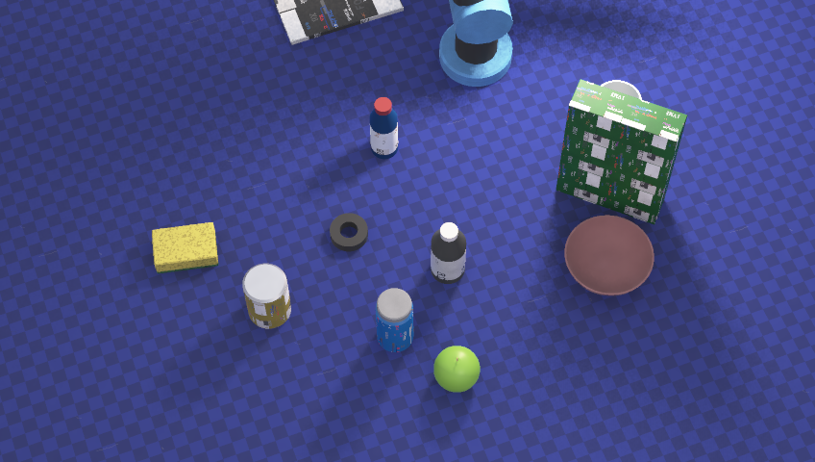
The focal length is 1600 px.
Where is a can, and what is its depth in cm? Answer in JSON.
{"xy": [266, 295], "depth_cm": 264.9}
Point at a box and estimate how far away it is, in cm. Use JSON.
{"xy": [619, 151], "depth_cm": 267.4}
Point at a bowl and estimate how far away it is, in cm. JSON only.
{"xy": [608, 255], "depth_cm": 279.9}
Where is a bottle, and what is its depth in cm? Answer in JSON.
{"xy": [383, 129], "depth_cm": 280.9}
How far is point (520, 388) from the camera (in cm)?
268.7
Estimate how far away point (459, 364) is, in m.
2.632
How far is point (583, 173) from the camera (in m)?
2.779
